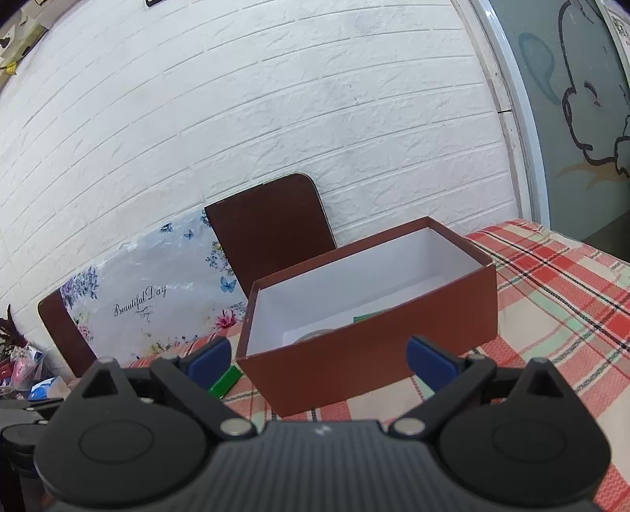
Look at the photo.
(1) Which is farther out, the box seen at (354, 366) or the point at (521, 200)?
Solution: point at (521, 200)
(2) Depth estimate for the point at (228, 94), please. Answer in cm.
Solution: 44.4
(3) what is distance of the point at (272, 386) to the camera
Answer in cm.
Solution: 27.8
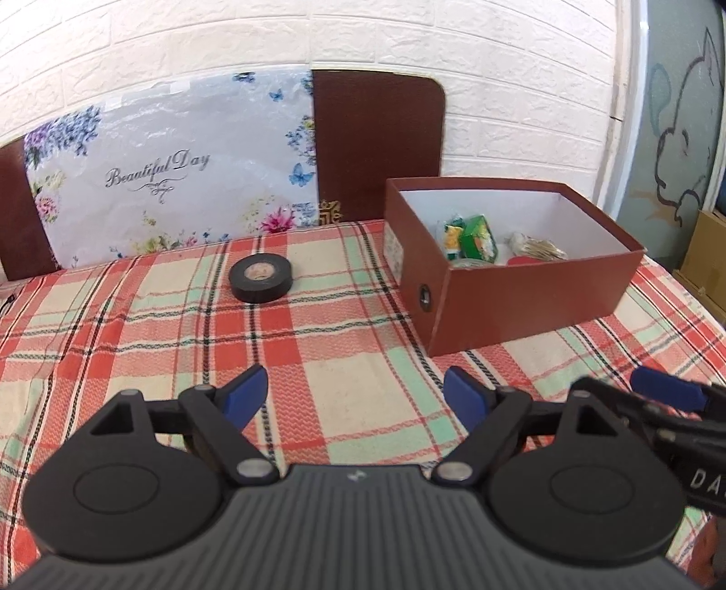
(4) Which is farther out, the point at (453, 222) or the brown box seen at (536, 300)?
Solution: point at (453, 222)
(5) Depth estimate for the checked tablecloth seen at (136, 345), please. Answer in cm.
Solution: 28.3
(6) what is distance of the point at (413, 30) to the camera
Answer in cm.
Solution: 37.6
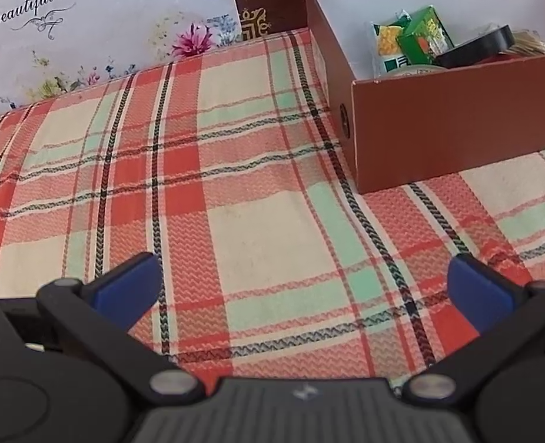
(7) Which is farther out, the brown box seen at (491, 123) or the cloth seen at (196, 199)?
Solution: cloth
(8) Depth estimate for the point at (481, 310), please. Answer in cm.
Solution: 10.7
(9) what is distance of the point at (493, 186) to the camera
Answer in cm.
Solution: 29.1
